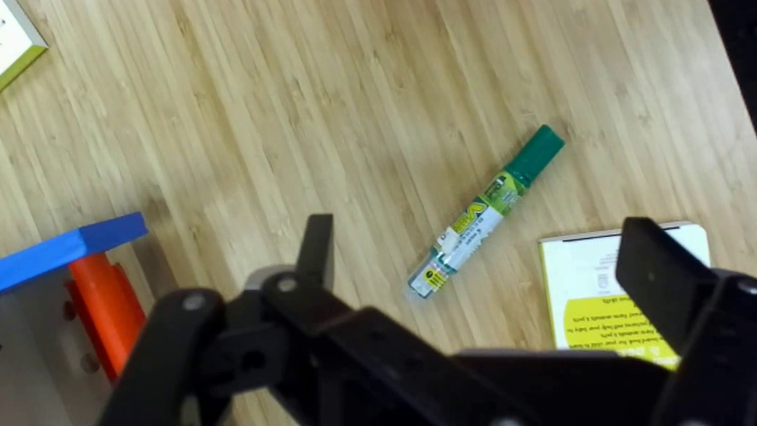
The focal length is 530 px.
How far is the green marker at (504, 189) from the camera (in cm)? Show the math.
True size ≈ 12.5 cm
Edges: (414, 291), (555, 134)
Apparent size = √((555 - 414)² + (291 - 134)²) = 211 px
Depth = focal length × true size / apparent size = 530 × 12.5 / 211 = 31.4 cm
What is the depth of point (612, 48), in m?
0.314
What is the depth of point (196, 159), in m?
0.355
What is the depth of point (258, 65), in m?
0.344
